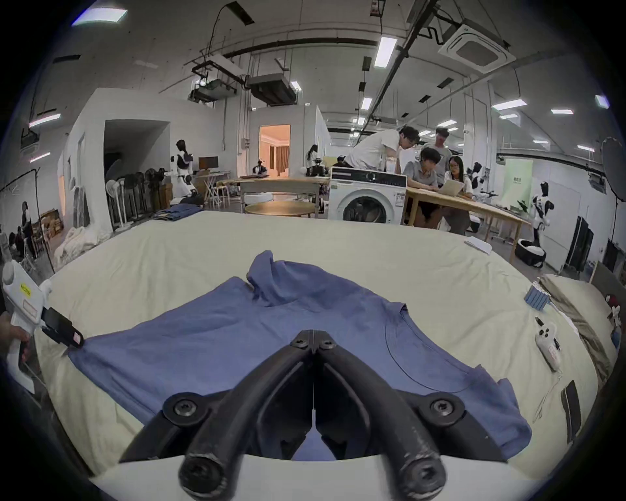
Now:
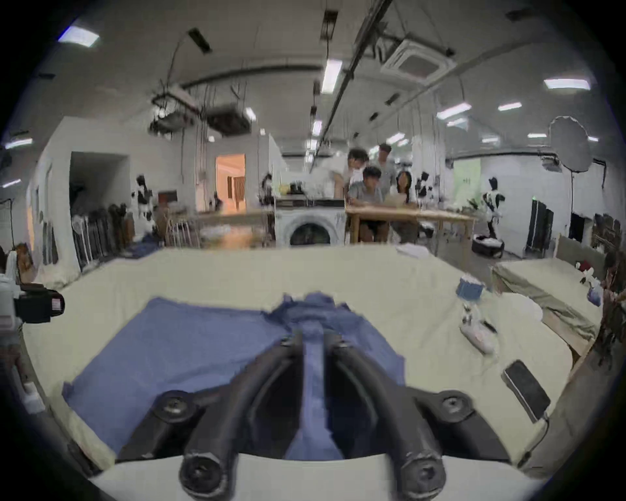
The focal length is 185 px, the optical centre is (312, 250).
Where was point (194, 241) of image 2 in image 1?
[235, 206]
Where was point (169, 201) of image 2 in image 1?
[210, 167]
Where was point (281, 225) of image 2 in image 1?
[336, 196]
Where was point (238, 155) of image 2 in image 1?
[283, 125]
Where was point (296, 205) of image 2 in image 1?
[355, 177]
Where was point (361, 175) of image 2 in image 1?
[418, 157]
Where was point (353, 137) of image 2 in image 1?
[402, 117]
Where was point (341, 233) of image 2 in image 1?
[399, 213]
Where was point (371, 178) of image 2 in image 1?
[429, 161]
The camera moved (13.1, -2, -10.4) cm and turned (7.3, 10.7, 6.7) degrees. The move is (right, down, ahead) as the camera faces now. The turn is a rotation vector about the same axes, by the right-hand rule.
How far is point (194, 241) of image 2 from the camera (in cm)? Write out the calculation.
Match in image 1: (235, 206)
Lens distortion: too large to triangulate
Depth by eye ≈ 359.7 cm
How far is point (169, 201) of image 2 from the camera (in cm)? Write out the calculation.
Match in image 1: (210, 167)
Lens distortion: too large to triangulate
Depth by eye ≈ 420.3 cm
